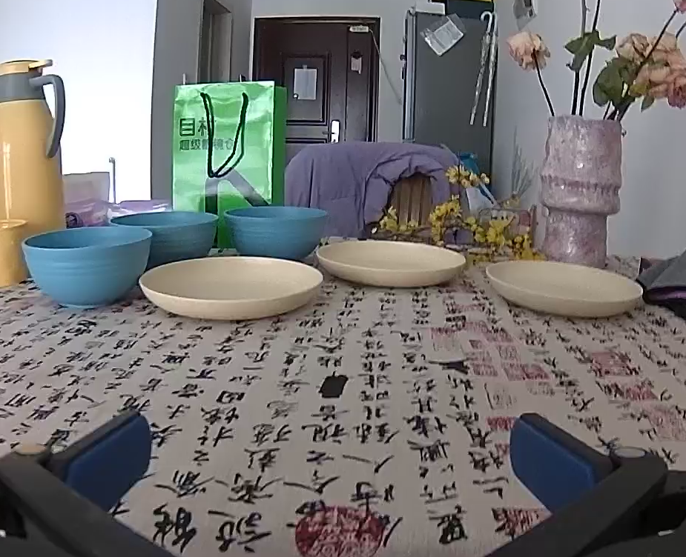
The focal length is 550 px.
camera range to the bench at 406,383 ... 0.40 m.
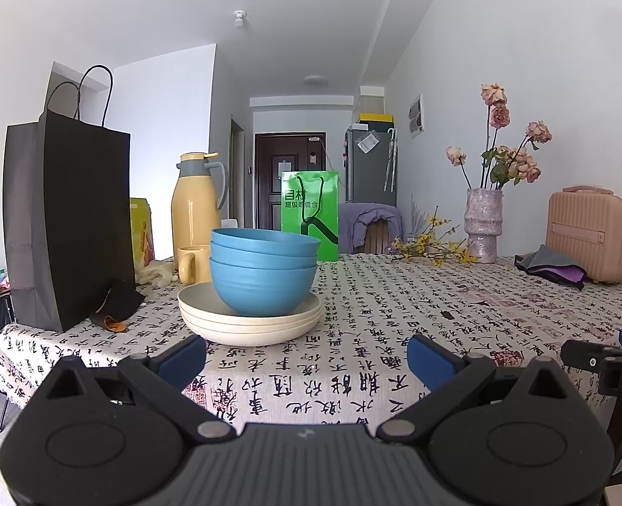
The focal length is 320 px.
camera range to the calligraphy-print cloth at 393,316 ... 0.47 m.
